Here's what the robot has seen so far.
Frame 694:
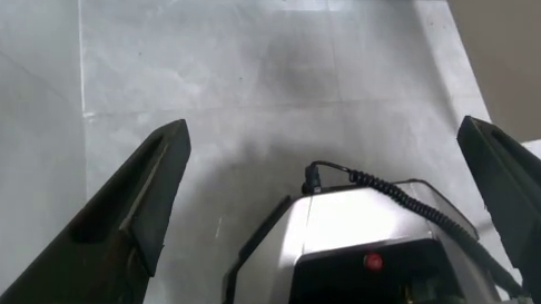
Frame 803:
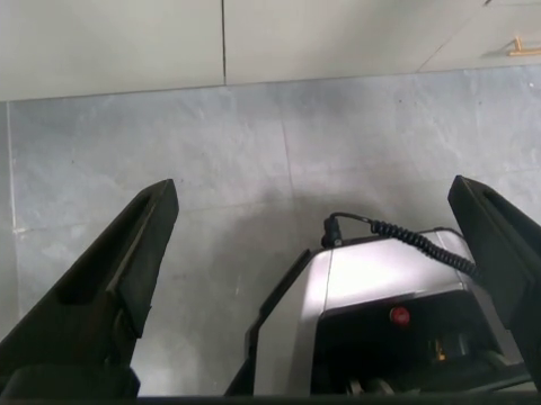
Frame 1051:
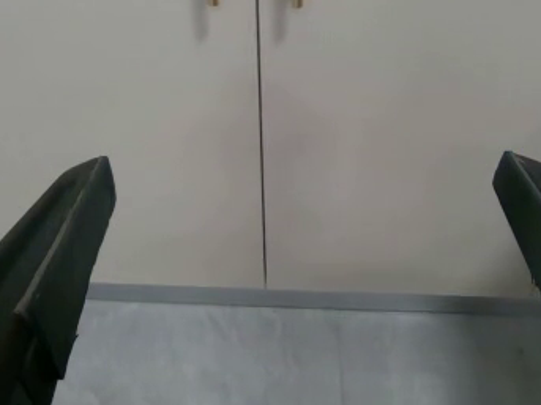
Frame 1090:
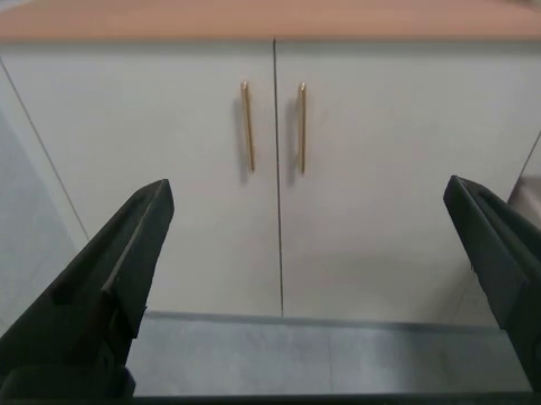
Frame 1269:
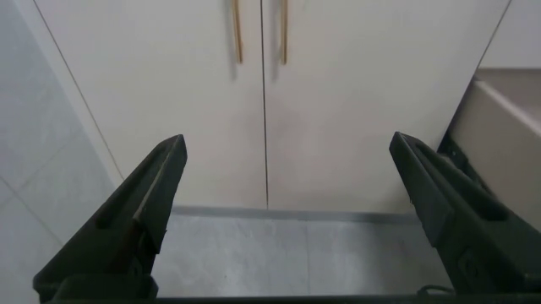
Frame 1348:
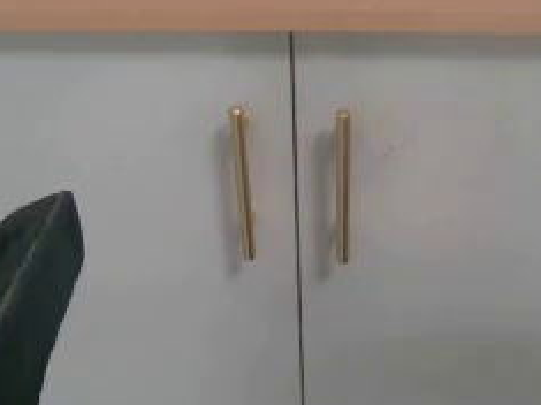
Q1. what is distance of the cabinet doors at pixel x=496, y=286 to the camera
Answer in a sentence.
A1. In camera coordinates, the cabinet doors at pixel x=496, y=286 have a depth of 0.686m.

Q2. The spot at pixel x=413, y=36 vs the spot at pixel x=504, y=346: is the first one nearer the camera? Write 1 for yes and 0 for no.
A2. 1

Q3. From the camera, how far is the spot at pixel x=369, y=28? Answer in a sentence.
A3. The depth at the spot at pixel x=369, y=28 is 0.532m.

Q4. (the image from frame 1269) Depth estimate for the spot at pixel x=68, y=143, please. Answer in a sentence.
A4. The spot at pixel x=68, y=143 lies at roughly 0.608m from the camera.

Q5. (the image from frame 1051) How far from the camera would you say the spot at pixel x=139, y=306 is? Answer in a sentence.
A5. The spot at pixel x=139, y=306 is at a depth of 0.901m.

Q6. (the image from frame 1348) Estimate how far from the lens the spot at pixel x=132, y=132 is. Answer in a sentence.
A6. The spot at pixel x=132, y=132 lies at roughly 0.618m from the camera.

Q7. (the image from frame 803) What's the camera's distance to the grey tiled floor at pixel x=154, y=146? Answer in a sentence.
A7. The z-distance from the camera to the grey tiled floor at pixel x=154, y=146 is 0.787m.

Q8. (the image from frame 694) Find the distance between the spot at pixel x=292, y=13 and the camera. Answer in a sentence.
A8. The distance between the lens and the spot at pixel x=292, y=13 is 0.859m.

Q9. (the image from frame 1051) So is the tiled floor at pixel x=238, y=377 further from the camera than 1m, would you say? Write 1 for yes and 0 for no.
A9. 0

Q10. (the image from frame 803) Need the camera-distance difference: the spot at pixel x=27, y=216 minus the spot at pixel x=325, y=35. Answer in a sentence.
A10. The spot at pixel x=27, y=216 sits deeper in the scene than the spot at pixel x=325, y=35, by 0.117m.

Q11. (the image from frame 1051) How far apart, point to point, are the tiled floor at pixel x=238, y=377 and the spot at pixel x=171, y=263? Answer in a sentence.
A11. The real-world distance between the tiled floor at pixel x=238, y=377 and the spot at pixel x=171, y=263 is approximately 0.208m.

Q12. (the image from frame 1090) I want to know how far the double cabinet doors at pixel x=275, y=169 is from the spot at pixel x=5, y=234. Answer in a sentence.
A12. Measured in 3D, the distance from the double cabinet doors at pixel x=275, y=169 to the spot at pixel x=5, y=234 is 0.462m.

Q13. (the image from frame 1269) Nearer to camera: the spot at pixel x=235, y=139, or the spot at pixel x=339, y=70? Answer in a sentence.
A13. Of the spot at pixel x=235, y=139 and the spot at pixel x=339, y=70, nearest the camera position is the spot at pixel x=339, y=70.

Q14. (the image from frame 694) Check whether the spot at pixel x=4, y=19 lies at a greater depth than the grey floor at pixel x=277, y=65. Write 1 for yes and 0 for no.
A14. 0

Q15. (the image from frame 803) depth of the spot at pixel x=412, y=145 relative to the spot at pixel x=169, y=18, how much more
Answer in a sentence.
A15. Along the optical axis, the spot at pixel x=412, y=145 is offset behind the spot at pixel x=169, y=18 by 0.345m.

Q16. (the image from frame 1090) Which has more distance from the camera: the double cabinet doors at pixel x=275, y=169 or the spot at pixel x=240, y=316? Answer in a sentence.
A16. Of the spot at pixel x=240, y=316 and the double cabinet doors at pixel x=275, y=169, the more remote from the camera is the spot at pixel x=240, y=316.

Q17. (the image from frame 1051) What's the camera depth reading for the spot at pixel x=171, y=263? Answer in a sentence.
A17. Judging by eye, the spot at pixel x=171, y=263 is 0.780m from the camera.

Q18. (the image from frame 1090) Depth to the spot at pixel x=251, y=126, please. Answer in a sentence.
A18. Judging by eye, the spot at pixel x=251, y=126 is 0.551m from the camera.

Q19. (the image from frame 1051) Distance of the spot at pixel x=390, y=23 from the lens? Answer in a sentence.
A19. The spot at pixel x=390, y=23 appears at a camera distance of 0.524m.

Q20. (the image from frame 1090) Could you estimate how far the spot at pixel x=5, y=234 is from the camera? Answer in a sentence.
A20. Seen from the camera, the spot at pixel x=5, y=234 lies at a depth of 0.623m.

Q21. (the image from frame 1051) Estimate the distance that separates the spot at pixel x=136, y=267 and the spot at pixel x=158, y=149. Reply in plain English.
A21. Straight-line distance, the spot at pixel x=136, y=267 to the spot at pixel x=158, y=149: 0.230m.

